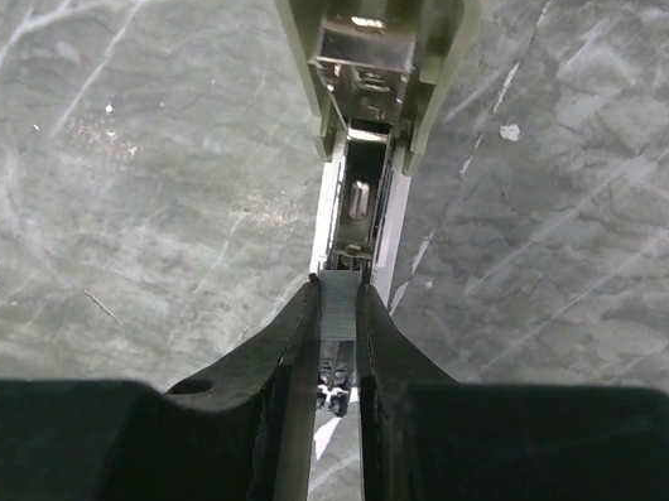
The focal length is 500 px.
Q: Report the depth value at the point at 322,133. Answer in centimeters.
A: 12.5 centimeters.
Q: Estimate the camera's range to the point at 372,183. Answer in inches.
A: 5.2 inches.
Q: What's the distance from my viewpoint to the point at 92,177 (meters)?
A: 0.188 meters.
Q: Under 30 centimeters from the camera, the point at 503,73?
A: Yep.
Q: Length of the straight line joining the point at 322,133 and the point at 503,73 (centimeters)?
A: 7.6 centimeters.
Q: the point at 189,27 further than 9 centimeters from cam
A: Yep.
